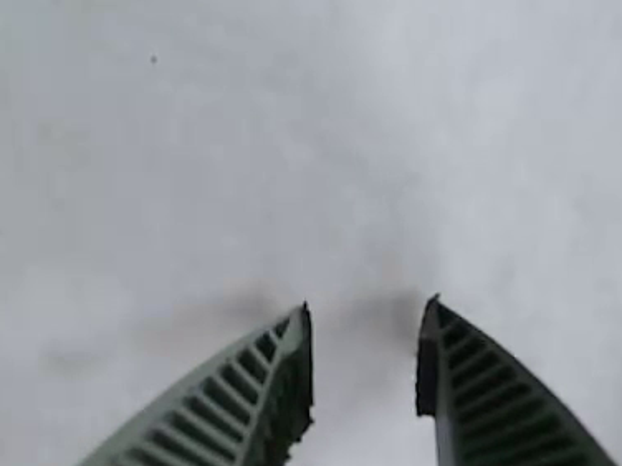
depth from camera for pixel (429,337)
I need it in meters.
Roughly 0.114 meters

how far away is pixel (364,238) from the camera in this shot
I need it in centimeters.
Roughly 12.7 centimeters

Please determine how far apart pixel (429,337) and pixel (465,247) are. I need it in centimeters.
Roughly 2.0 centimeters

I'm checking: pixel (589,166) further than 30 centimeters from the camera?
No

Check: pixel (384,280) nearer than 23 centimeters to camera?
Yes

